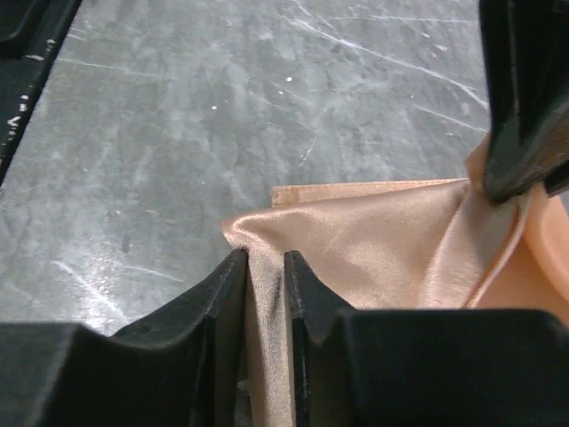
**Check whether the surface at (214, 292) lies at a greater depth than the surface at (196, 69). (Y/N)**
N

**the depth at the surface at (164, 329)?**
Around 3.0 inches

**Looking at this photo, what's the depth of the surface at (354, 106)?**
Around 8.0 inches

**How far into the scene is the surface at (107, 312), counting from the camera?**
Around 5.5 inches

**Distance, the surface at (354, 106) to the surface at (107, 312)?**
Around 6.0 inches

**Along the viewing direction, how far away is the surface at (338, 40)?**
Around 8.9 inches

